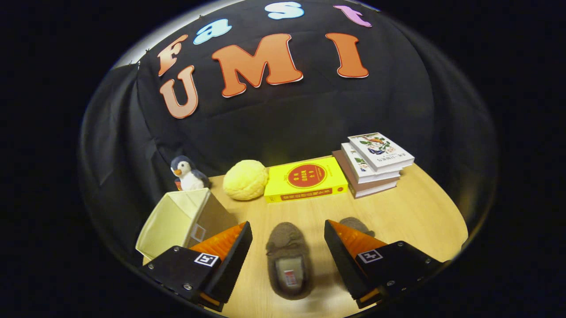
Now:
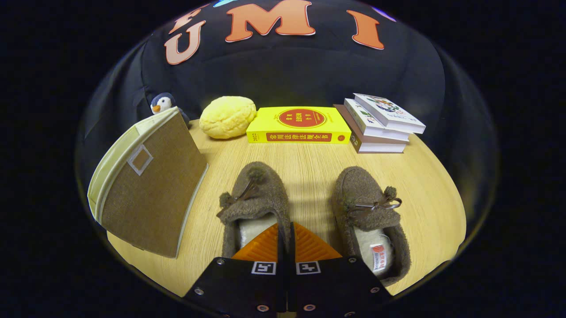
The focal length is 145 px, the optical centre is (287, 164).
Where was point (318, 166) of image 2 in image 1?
[323, 217]
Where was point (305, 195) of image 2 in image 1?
[316, 241]
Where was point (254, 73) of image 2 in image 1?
[257, 131]
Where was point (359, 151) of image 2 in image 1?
[355, 197]
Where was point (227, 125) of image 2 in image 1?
[248, 192]
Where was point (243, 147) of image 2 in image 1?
[264, 206]
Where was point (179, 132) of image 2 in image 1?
[215, 207]
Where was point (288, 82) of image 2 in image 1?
[288, 137]
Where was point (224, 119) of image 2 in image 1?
[244, 187]
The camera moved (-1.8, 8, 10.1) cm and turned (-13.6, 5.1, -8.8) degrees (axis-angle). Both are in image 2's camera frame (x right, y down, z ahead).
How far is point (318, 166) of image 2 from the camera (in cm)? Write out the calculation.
Same point in image 1: (323, 217)
Lens distortion: too large to triangulate
Depth by eye: about 29.1 cm
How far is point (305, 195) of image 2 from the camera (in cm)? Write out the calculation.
Same point in image 1: (316, 241)
Lens distortion: too large to triangulate
Depth by eye: about 23.9 cm
